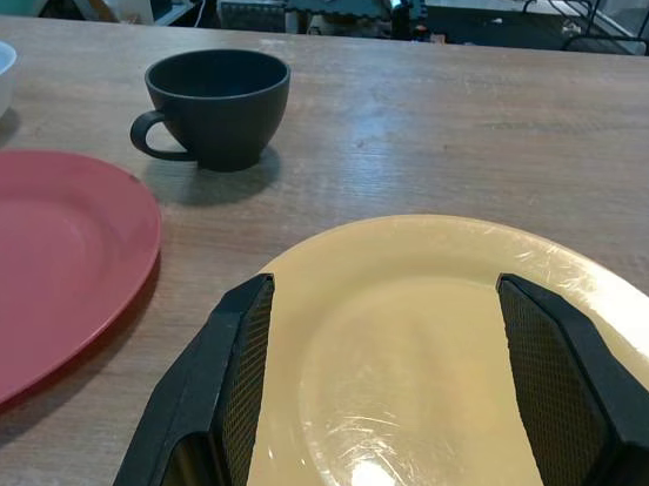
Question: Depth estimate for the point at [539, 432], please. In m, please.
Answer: 0.084

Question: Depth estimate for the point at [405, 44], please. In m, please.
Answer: 0.556

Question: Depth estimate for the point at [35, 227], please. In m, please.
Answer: 0.259

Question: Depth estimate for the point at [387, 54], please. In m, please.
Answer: 0.524

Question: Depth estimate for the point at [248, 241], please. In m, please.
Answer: 0.264

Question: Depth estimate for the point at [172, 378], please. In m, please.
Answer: 0.073

